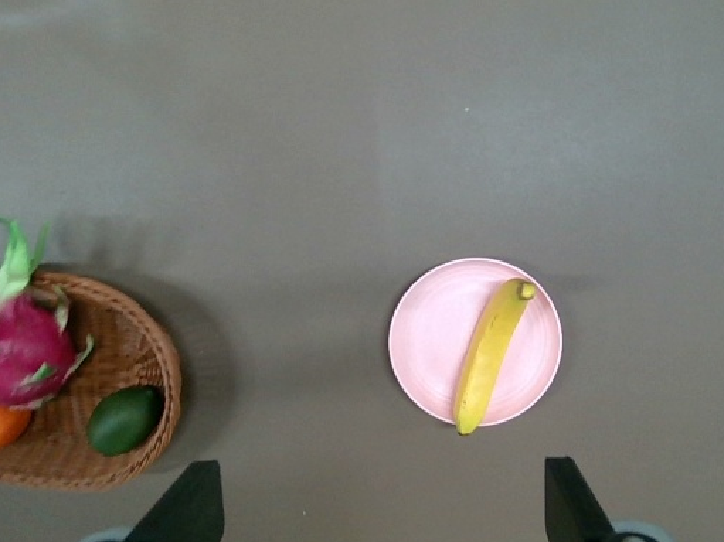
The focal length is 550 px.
Estimate the distance between the camera and the banana at (488, 358).
Options: 10 centimeters | 19 centimeters | 61 centimeters | 34 centimeters

61 centimeters

Find the true width of the banana at (488, 358).
Options: 20 centimeters | 4 centimeters | 9 centimeters

4 centimeters

Roughly how far is the banana at (488, 358) from the pink plate at (432, 337) in the actual scene?
Options: 7 centimeters | 15 centimeters

7 centimeters

Give an estimate of the overall length of the banana at (488, 358).
Options: 9 centimeters | 18 centimeters | 4 centimeters

18 centimeters

Depth to the pink plate at (432, 337), please.
Options: 64 centimeters | 131 centimeters | 266 centimeters

64 centimeters

